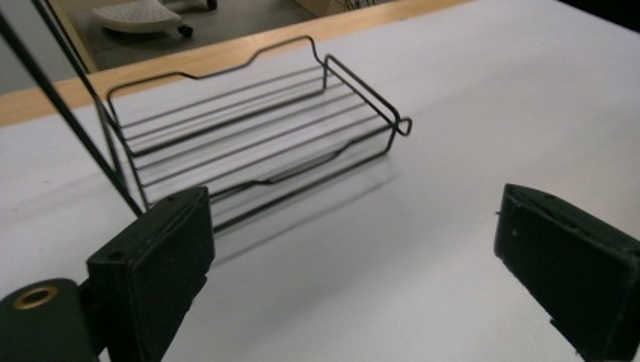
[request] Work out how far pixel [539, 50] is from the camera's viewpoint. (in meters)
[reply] 0.436 m.
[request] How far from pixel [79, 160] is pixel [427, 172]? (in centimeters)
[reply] 29.8 cm.
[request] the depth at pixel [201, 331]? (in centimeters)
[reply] 19.4 cm.
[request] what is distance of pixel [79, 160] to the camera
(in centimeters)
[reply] 27.6 cm.
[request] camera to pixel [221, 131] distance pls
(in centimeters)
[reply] 30.7 cm.
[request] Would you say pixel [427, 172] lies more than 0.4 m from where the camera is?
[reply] No.
